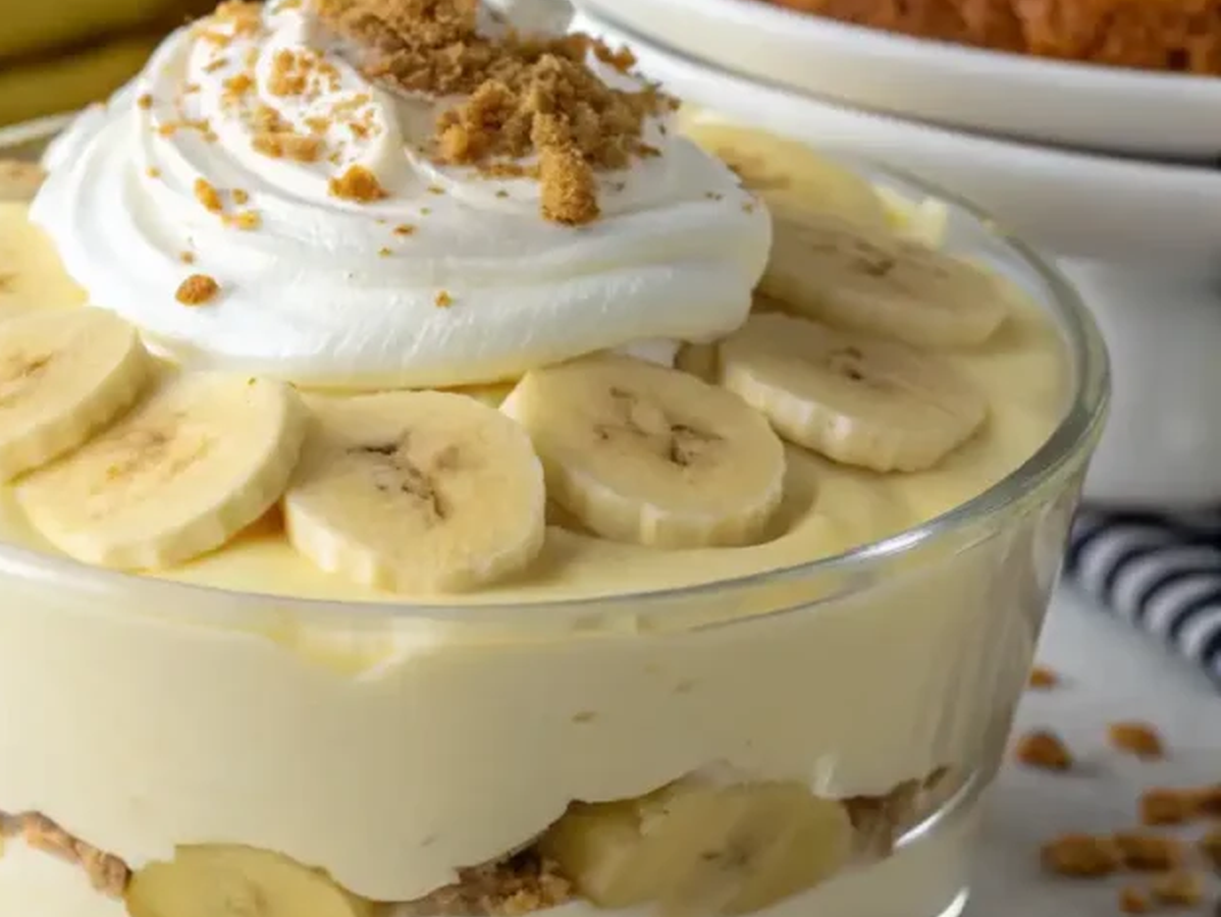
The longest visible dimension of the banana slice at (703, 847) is 1.3 in.
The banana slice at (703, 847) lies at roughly 15.8 in from the camera.
